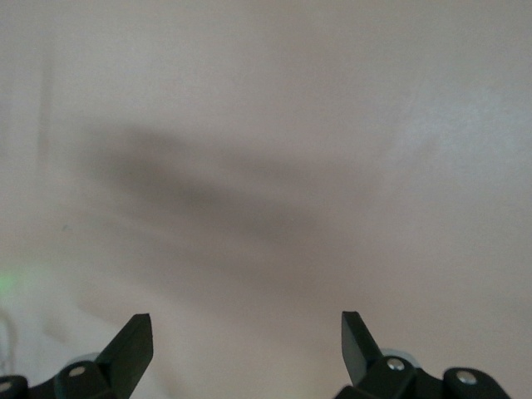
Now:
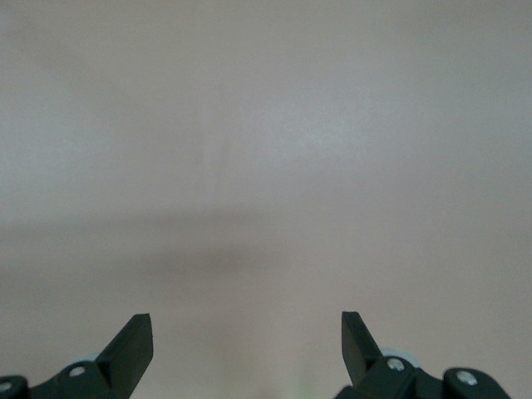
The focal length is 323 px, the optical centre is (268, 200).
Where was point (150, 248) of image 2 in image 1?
[277, 241]
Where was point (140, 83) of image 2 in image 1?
[339, 25]
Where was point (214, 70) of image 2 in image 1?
[458, 28]
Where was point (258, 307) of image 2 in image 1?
hidden
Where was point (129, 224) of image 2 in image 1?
[263, 203]
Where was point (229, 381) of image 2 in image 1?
out of view
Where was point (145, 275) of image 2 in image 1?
[262, 268]
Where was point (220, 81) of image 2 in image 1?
[460, 47]
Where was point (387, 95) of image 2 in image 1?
out of view
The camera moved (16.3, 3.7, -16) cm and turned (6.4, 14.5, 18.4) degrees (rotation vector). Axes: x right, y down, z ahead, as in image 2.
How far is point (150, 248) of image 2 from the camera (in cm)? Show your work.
Match in image 1: (277, 241)
Lens distortion: small
Without the rotation = (277, 241) rotated by (-6.4, -14.5, -18.4) degrees = (214, 287)
Shift in x = 214 - 150 = 64 px
Pixels from centre = 214 - 268 = -54 px
Depth = (focal length · move right - pixels from centre · move ahead) / shift = (323 · 16.3 - (-54) · (-16)) / 64 = (5264.9 - 864) / 64 = 4400.9 / 64 = 68.8 cm
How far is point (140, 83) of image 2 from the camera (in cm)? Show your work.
Match in image 1: (339, 25)
Lens distortion: small
Without the rotation = (339, 25) rotated by (-6.4, -14.5, -18.4) degrees = (206, 69)
Shift in x = 206 - 140 = 66 px
Pixels from centre = 206 - 268 = -62 px
Depth = (focal length · move right - pixels from centre · move ahead) / shift = (323 · 16.3 - (-62) · (-16)) / 66 = (5264.9 - 992) / 66 = 4272.9 / 66 = 64.7 cm
